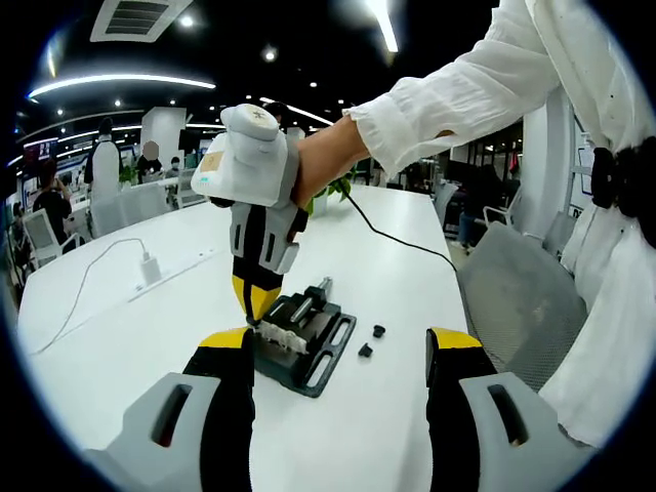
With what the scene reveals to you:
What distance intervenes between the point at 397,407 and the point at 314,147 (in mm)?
282

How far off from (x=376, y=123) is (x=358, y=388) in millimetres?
278

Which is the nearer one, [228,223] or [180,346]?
[180,346]

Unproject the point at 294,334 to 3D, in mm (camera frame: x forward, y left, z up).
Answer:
(223, 46, -106)

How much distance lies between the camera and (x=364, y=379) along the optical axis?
0.713ft

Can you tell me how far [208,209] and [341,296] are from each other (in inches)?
33.75

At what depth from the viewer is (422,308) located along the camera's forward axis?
1.162 ft

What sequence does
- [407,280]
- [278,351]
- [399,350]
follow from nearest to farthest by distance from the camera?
[278,351] → [399,350] → [407,280]

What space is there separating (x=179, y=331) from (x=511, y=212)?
2.901 meters

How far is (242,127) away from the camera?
0.372ft

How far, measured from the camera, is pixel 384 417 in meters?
0.167

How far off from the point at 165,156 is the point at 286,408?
6.328 metres

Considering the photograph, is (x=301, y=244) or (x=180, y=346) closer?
(x=180, y=346)

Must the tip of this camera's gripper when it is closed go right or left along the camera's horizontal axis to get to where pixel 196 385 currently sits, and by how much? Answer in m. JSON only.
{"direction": "left", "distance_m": 0.052}

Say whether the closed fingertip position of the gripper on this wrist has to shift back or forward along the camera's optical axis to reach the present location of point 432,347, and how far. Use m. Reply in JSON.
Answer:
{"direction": "back", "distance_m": 0.027}

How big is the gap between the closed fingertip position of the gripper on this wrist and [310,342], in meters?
0.131

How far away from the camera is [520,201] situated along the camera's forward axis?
1.869m

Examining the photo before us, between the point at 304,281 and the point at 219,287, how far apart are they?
0.562 feet

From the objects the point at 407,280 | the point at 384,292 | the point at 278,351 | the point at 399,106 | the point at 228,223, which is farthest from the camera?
the point at 228,223

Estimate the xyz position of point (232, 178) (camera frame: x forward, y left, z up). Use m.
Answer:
(0.130, 0.070, 0.041)

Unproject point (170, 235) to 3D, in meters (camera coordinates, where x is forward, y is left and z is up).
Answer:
(0.584, 0.565, 0.015)

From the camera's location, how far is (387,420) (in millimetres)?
162

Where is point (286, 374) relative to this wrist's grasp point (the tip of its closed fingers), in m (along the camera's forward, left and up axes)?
(0.073, 0.054, -0.081)

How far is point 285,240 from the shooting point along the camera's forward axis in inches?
7.32

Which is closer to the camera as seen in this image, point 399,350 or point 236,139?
point 236,139

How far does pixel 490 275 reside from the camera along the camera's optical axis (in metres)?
0.346

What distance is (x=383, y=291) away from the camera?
0.402 metres
